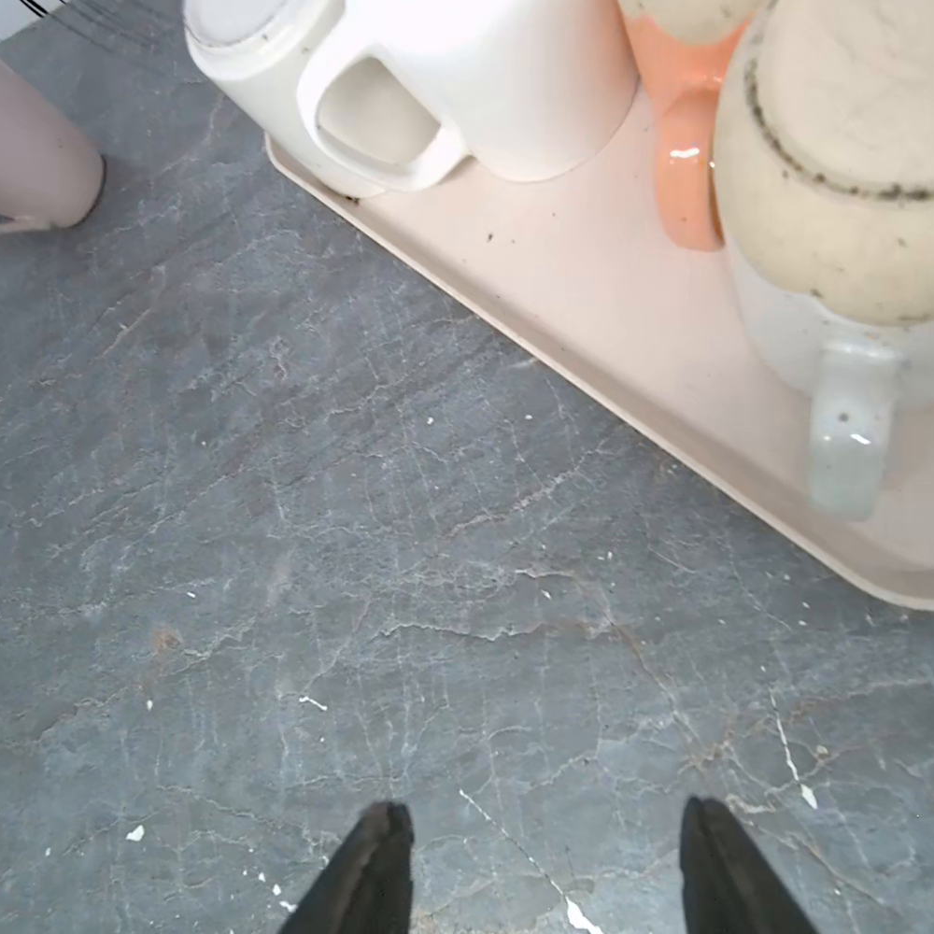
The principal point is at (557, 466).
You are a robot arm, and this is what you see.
### Could you work out the 3D offset from the gripper's fingertips to the orange mug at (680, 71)? Three numbers please, in mm, along the camera axes: x right, y up, z backward.
42, 164, -94

